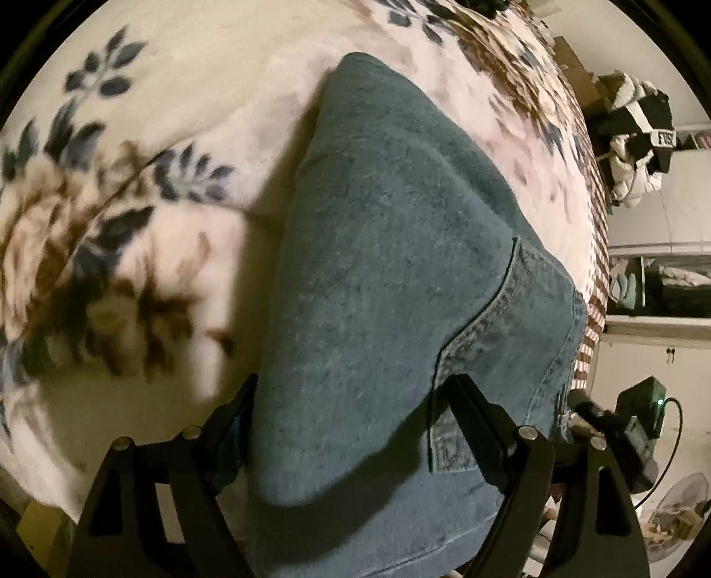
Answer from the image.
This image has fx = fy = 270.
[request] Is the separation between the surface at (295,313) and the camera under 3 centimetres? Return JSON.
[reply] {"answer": false}
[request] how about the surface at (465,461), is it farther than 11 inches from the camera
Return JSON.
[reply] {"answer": false}
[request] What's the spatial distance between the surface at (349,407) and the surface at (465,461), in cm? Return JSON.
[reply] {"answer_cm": 9.0}
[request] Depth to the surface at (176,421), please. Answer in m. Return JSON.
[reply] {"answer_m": 0.103}
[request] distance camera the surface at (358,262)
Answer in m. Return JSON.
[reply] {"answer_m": 0.087}
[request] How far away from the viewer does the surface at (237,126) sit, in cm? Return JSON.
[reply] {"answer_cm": 9.5}
